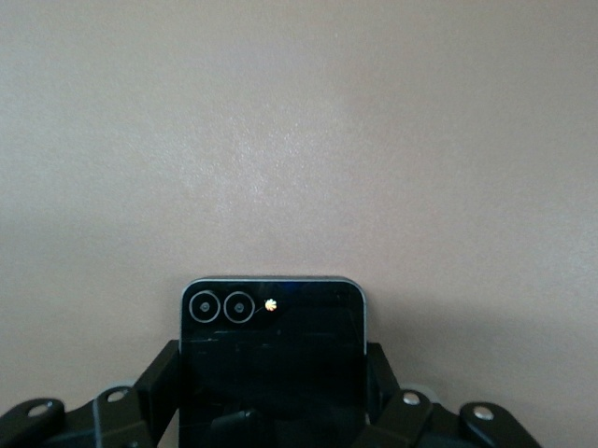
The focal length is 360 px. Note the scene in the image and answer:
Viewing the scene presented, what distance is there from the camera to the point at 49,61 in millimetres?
172

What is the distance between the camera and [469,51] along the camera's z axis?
161 mm

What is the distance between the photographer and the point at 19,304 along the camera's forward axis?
163mm

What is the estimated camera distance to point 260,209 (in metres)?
0.161

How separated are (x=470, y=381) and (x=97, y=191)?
0.605ft

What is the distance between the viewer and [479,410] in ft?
0.332

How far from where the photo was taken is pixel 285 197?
0.161 m

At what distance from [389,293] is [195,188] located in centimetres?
9.7

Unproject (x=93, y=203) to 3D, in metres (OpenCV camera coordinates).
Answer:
(-0.095, -0.010, 0.165)

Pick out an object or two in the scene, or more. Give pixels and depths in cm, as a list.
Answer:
- small squarish black phone (271, 322): 14.0 cm

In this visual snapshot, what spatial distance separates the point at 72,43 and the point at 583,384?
275 millimetres

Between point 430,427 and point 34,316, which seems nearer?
point 430,427

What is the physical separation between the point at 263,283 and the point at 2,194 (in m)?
0.133

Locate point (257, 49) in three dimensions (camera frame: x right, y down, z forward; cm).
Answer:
(-2.0, -8.1, 16.6)

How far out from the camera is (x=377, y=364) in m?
0.132

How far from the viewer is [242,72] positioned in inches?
6.54

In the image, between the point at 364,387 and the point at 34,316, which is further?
the point at 34,316

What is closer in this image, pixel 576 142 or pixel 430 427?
pixel 430 427
